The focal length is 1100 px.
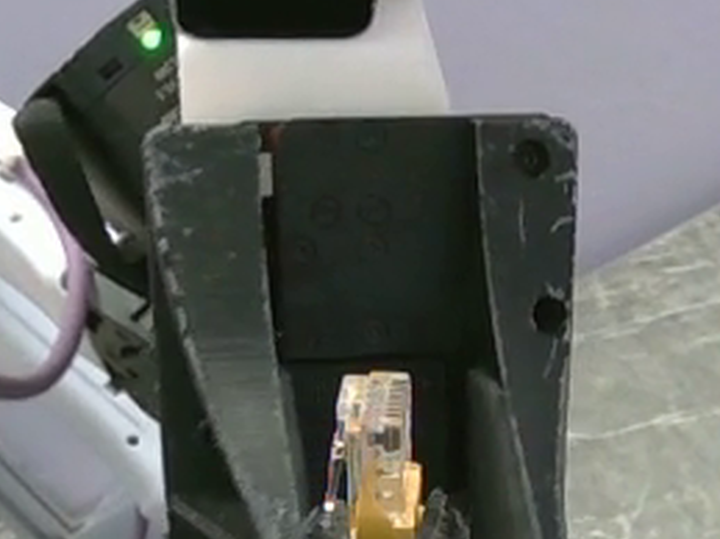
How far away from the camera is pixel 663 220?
840 millimetres

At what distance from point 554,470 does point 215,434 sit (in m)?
0.06

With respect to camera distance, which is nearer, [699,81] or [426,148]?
[426,148]

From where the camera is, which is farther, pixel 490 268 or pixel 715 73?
pixel 715 73

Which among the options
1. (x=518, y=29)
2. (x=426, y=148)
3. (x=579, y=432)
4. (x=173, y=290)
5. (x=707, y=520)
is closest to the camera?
(x=173, y=290)

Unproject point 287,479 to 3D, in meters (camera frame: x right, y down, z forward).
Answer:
(-0.012, 0.035, 0.183)

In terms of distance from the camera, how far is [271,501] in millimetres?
180

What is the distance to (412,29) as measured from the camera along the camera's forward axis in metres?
0.24

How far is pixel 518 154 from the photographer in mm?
223

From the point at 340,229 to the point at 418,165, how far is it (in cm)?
2.0

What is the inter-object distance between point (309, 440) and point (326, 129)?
0.06m

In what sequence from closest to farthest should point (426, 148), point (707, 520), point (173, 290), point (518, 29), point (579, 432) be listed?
point (173, 290)
point (426, 148)
point (707, 520)
point (579, 432)
point (518, 29)

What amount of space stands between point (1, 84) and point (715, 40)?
48.6cm

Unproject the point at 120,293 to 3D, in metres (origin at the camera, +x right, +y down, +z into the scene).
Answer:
(-0.076, 0.008, 0.355)

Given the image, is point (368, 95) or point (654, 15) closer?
point (368, 95)

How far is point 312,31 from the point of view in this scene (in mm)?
237

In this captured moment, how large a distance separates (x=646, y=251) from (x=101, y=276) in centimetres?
51.6

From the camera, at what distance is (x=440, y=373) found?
227 millimetres

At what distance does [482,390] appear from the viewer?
208 millimetres

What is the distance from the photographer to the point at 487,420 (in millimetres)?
203

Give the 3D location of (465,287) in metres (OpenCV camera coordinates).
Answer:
(0.022, 0.004, 0.223)

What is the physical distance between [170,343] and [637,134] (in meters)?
0.65

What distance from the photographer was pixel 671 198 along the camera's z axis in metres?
0.83
